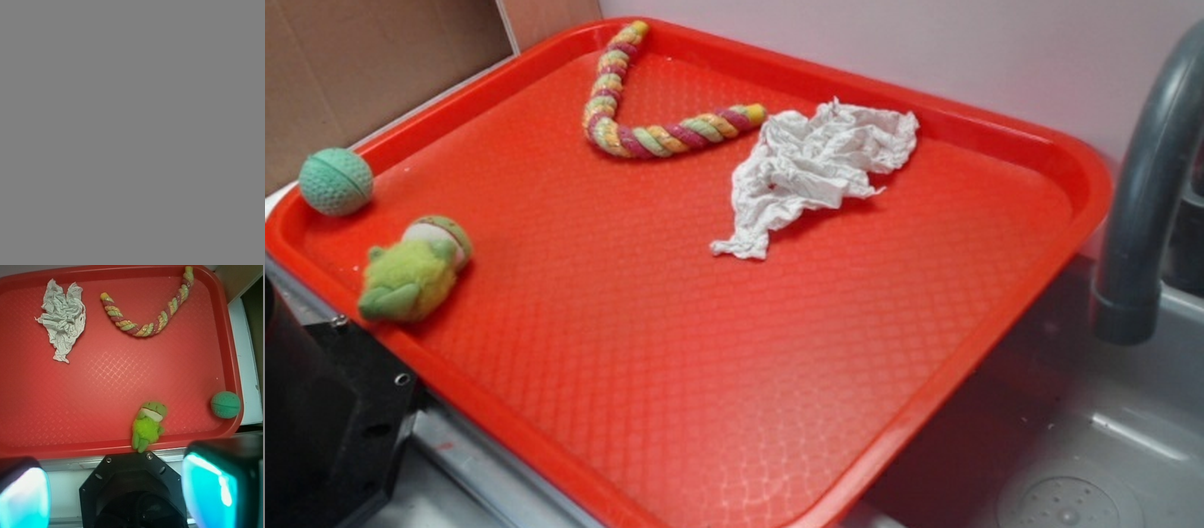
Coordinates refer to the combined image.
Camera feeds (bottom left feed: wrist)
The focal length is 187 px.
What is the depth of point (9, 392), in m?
0.286
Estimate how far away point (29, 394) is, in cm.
28.6
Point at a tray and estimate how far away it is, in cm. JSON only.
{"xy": [116, 377], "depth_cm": 29.1}
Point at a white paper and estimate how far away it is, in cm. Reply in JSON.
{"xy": [62, 319], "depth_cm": 29.2}
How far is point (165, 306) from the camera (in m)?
0.298
